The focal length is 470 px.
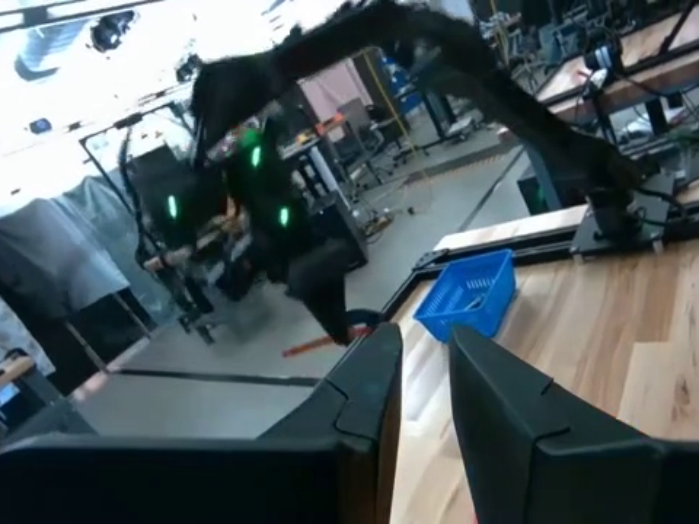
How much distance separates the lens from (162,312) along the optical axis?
16.027 ft

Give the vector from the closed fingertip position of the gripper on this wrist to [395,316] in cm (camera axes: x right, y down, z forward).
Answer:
(6.3, 7.6, 71.8)

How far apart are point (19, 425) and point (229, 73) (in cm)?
324.3

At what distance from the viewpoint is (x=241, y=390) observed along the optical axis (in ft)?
9.727

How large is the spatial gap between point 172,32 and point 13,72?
1448 millimetres

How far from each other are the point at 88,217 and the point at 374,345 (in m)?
5.132

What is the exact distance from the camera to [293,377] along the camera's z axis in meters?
2.758

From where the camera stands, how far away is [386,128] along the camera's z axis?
528.6 centimetres

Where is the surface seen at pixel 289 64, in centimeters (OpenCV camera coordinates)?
(-5.5, -18.2, 44.1)

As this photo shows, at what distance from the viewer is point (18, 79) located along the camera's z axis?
4.295 metres

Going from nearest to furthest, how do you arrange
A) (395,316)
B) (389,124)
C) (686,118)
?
(395,316), (686,118), (389,124)

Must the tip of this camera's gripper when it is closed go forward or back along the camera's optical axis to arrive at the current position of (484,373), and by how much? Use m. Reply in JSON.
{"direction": "back", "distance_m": 0.032}

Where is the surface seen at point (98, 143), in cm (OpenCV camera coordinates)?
(-232.5, -110.4, 456.0)

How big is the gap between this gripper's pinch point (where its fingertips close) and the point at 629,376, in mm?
439

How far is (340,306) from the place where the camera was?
0.461 metres

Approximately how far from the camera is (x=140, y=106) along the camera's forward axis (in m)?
4.857

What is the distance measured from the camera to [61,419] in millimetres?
2868

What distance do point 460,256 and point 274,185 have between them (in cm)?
52.8

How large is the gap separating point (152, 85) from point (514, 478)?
550.3 cm

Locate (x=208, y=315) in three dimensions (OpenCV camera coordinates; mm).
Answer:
(-1149, 439, 3984)

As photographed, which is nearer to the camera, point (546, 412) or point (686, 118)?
point (546, 412)

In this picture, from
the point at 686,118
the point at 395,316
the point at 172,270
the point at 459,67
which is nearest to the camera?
the point at 459,67

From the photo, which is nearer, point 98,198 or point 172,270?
point 172,270

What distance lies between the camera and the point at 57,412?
2853 millimetres

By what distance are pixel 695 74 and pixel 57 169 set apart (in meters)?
4.846

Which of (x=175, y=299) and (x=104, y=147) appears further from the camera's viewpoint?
(x=104, y=147)

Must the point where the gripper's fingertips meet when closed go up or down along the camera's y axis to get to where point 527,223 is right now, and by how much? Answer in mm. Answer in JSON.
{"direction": "up", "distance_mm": 93}
